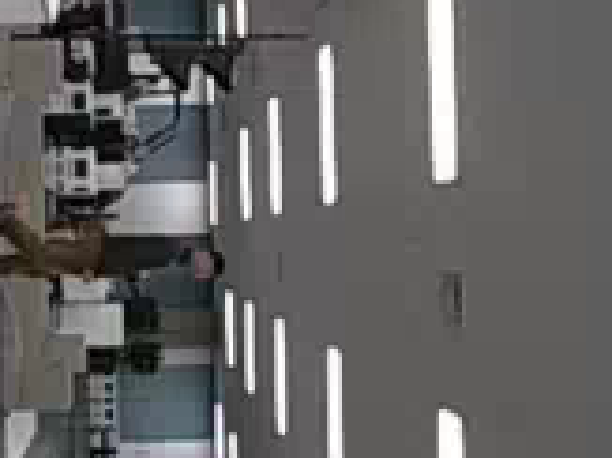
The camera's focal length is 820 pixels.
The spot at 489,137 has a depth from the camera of 3.9 m.
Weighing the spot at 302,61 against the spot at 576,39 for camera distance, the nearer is the spot at 576,39.
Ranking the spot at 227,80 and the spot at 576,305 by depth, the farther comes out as the spot at 227,80.
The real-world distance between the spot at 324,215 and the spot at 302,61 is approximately 1.6 m.
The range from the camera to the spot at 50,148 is 8.8 m.
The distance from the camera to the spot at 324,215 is 6.9 m.
